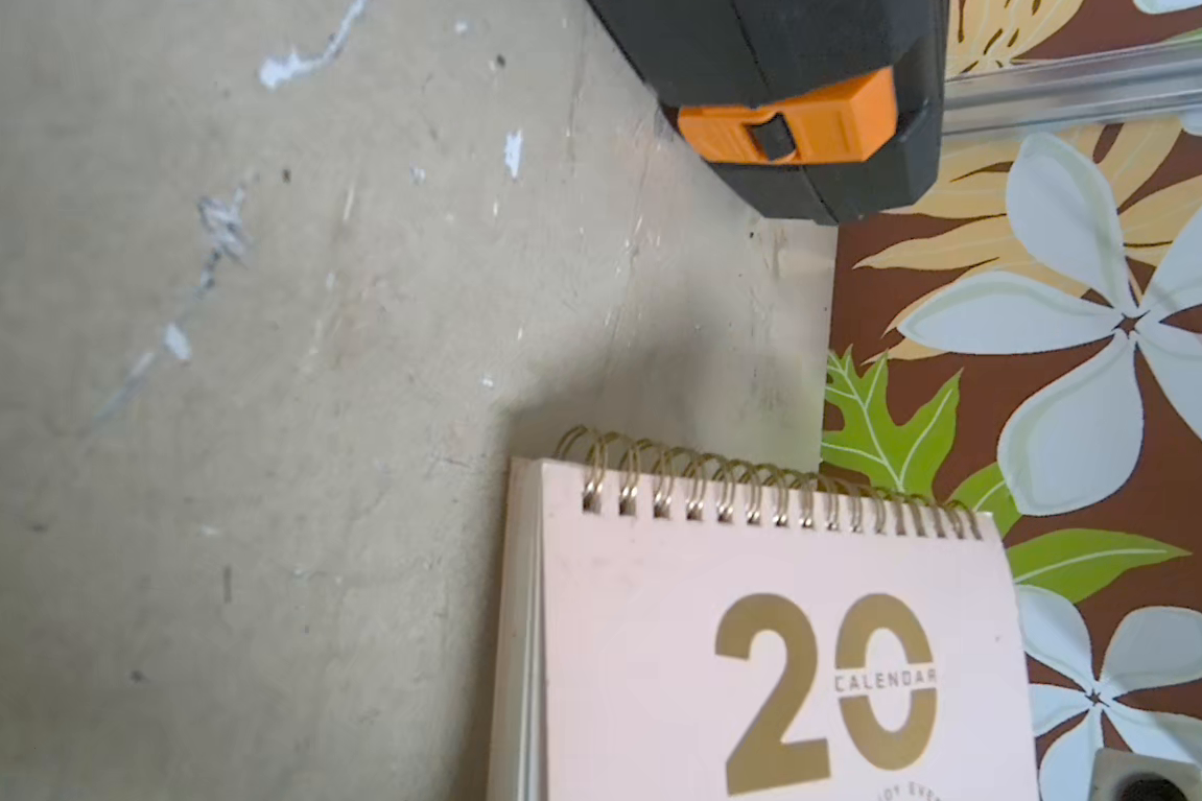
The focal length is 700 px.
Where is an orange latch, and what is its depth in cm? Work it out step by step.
Position in the image: (834, 124)
Opposite edges: (695, 150), (896, 110)
Size in pixels = sqrt((896 - 695)**2 + (150 - 110)**2) = 205 px
Physical size ~ 5.3 cm
Distance = focal length * physical size / size in pixels = 700 * 5.3 / 205 = 18.1 cm
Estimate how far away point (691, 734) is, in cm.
13.5
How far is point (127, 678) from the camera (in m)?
0.076
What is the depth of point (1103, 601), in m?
0.455
